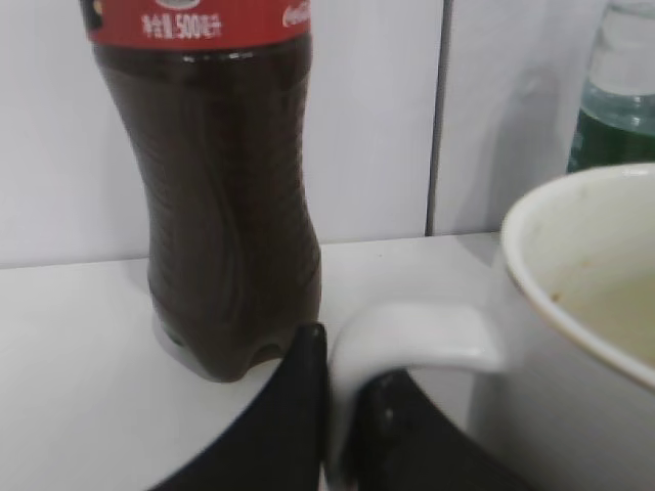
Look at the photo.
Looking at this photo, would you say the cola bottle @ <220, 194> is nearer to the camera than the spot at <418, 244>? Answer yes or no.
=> Yes
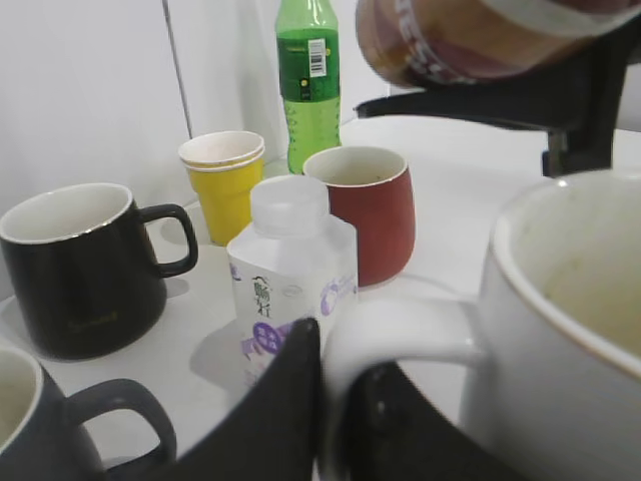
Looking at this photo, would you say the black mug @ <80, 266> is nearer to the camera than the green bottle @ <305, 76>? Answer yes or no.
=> Yes
